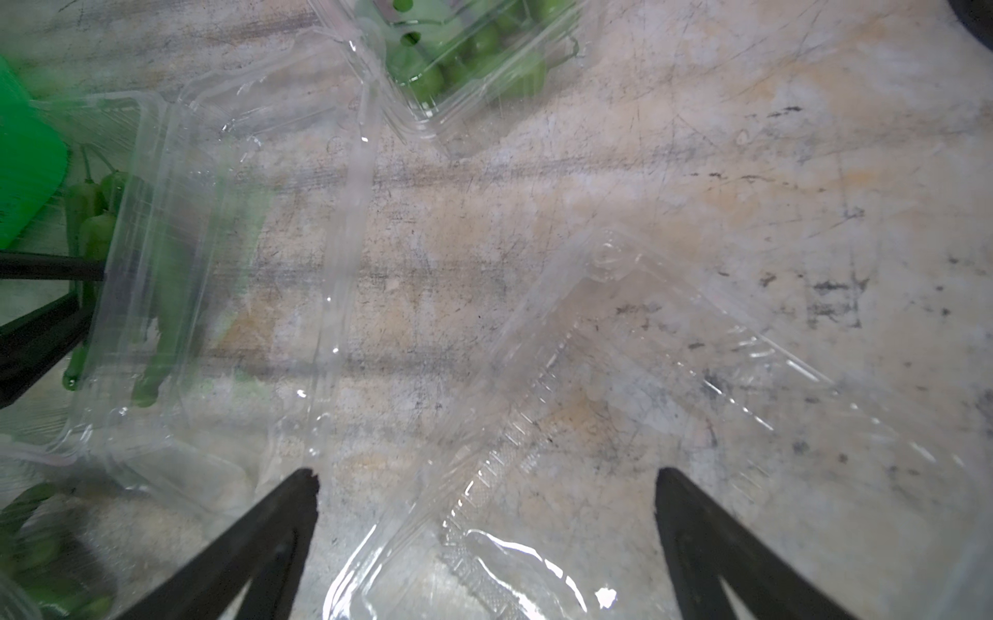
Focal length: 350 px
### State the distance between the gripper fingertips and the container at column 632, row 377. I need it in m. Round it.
I'd put it at 0.10 metres.

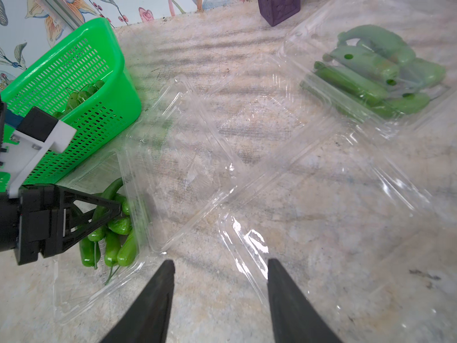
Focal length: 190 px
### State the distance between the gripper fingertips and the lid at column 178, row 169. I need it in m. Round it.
I'd put it at 0.22 metres.

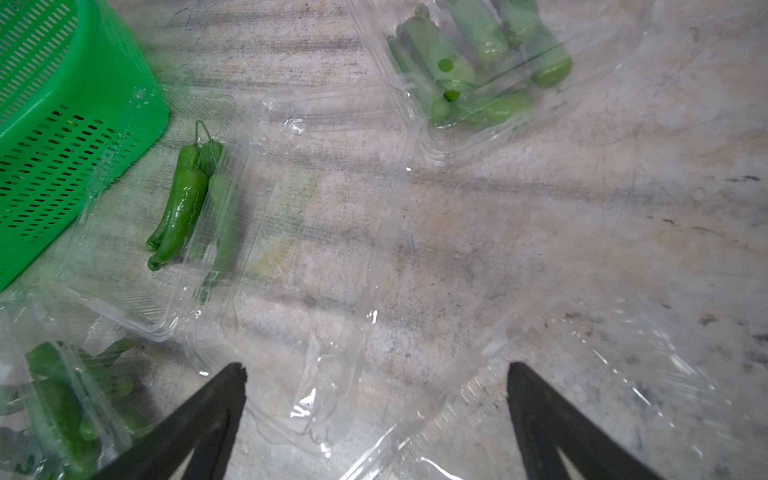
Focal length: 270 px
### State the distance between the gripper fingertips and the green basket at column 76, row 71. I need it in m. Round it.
I'd put it at 0.31 metres.

